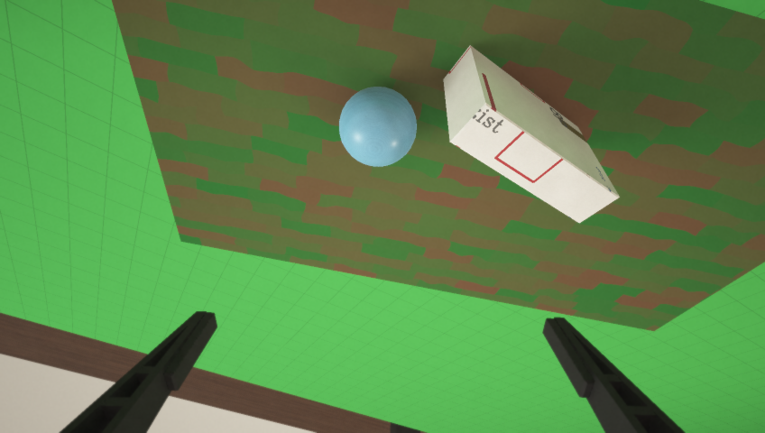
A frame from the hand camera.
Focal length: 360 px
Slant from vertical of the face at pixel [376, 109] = 35 deg
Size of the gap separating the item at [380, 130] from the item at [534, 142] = 2.4 cm
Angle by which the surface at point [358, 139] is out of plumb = 64 deg
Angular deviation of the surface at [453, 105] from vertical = 0 deg
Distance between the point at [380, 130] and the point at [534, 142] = 9.5 cm
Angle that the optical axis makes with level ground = 45 deg
